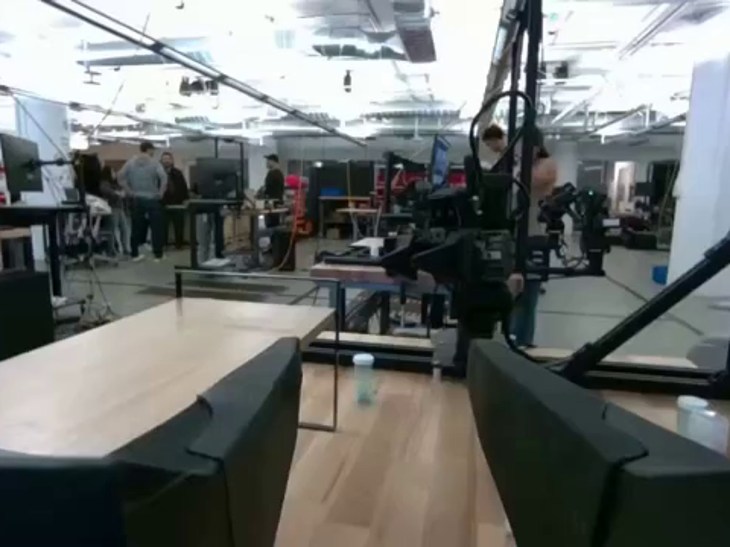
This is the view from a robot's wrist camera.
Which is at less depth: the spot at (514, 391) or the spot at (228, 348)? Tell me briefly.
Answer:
The nearer one is the spot at (514, 391).
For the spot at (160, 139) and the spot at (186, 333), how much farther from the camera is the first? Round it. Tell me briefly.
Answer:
Just about 439 cm.
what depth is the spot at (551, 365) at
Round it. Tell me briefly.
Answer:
Roughly 73 cm from the viewpoint.
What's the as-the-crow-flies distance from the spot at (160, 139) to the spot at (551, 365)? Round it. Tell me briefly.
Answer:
Estimated: 492 cm.
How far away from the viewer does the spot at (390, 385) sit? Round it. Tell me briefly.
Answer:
Approximately 70 cm.
